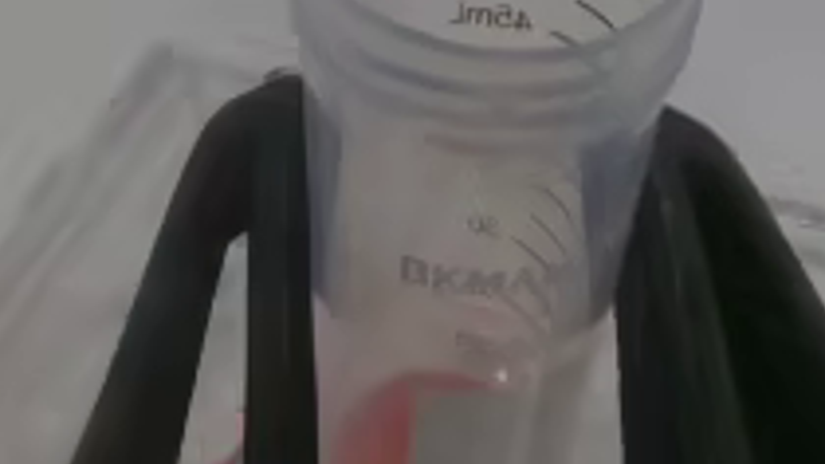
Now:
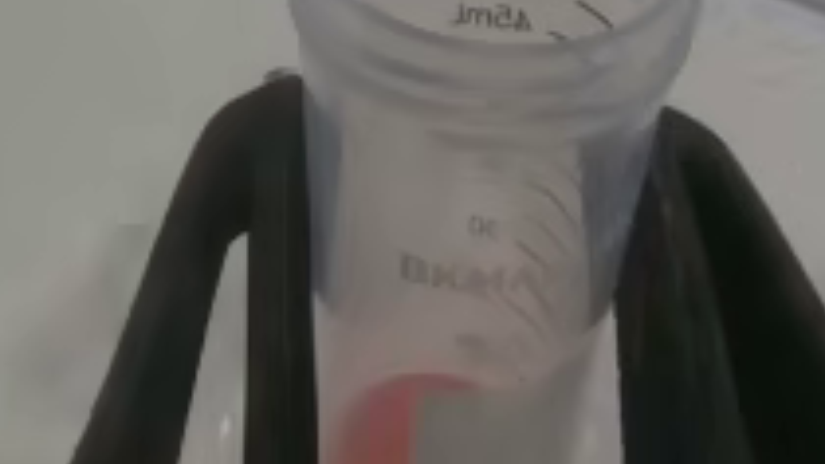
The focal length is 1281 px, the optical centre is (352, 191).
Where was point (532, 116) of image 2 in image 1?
moved
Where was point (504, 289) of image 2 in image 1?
moved
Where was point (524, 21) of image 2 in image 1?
moved
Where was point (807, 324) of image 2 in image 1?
on the gripper
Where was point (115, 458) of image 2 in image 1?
on the gripper
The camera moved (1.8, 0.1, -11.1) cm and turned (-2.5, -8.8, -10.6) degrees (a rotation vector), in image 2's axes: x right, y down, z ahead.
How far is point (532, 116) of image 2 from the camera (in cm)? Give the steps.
Match in image 1: it moved, so can't triangulate
Depth by eye ≈ 10.6 cm
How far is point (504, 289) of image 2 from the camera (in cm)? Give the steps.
Match in image 1: it moved, so can't triangulate
Depth by eye ≈ 11.6 cm
